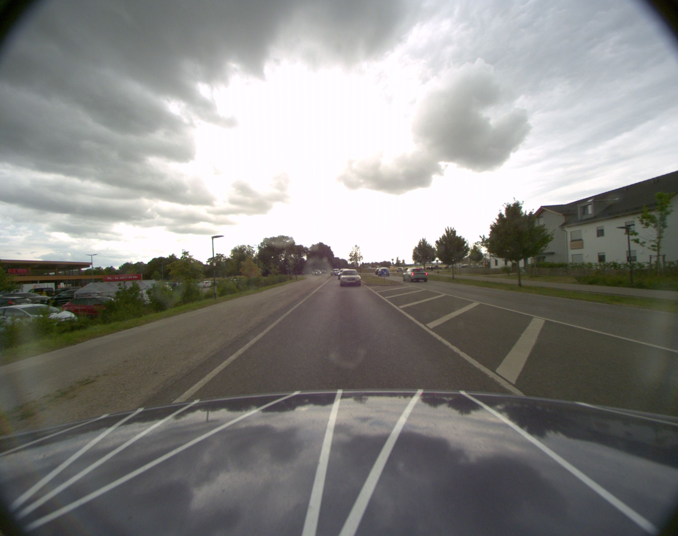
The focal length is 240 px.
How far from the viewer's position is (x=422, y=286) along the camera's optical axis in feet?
63.1

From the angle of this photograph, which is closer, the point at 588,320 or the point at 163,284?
the point at 588,320

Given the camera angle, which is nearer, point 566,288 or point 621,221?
point 566,288

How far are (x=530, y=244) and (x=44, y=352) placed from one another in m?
24.7

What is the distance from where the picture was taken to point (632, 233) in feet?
77.3

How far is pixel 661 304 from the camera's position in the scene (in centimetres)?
1081

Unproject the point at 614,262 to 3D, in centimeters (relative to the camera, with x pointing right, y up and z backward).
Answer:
(2890, 89, -2510)

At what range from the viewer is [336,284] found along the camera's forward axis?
80.3 feet

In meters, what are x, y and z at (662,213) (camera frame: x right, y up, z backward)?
(23.83, 4.23, -17.59)

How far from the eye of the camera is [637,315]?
726cm

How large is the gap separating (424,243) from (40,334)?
144 ft

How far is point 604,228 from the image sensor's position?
25.9m

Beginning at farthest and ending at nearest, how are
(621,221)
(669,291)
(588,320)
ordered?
(621,221), (669,291), (588,320)

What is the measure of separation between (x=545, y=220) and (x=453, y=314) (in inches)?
1448

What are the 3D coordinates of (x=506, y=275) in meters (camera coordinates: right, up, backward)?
(22.64, -0.68, -32.38)

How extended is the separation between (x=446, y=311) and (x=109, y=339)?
1092cm

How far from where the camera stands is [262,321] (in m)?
8.19

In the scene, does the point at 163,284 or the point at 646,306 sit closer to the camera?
the point at 646,306

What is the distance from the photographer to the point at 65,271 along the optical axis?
211 feet

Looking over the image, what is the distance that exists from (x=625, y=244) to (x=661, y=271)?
7.76 m

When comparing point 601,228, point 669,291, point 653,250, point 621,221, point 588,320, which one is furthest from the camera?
point 601,228

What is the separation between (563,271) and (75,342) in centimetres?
3832

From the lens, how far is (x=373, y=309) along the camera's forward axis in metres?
9.39
